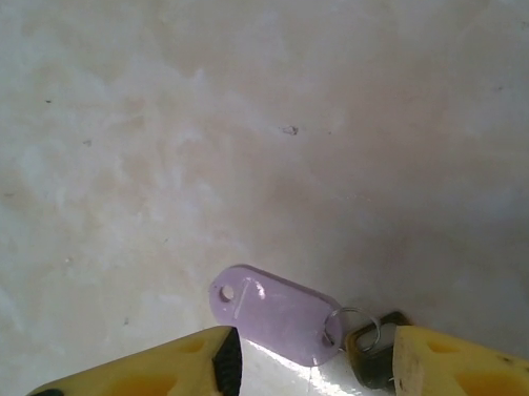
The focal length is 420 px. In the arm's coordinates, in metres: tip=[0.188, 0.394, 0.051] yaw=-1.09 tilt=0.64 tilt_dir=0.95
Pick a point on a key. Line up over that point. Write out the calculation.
Key: pixel (277, 314)
Where the gripper would land: (356, 314)
Error right in the picture: about -0.026 m
Error up in the picture: about -0.001 m
Picture right, in the arm's axes = (cos(yaw), sin(yaw)) = (cos(-1.09), sin(-1.09)) = (0.462, -0.887)
Picture up, in the arm's axes = (-sin(yaw), cos(yaw)) = (0.887, 0.462)
Move = error right * picture right + error up * picture up = -0.026 * (0.462, -0.887) + (-0.001) * (0.887, 0.462) = (-0.013, 0.023) m
New position = tip + move = (0.188, 0.394) + (-0.013, 0.023) = (0.175, 0.417) m
Distance to move = sqrt((-0.013)^2 + 0.023^2) = 0.026 m
Lined up before the move (within 0.02 m)? 0.026 >= 0.02, so no
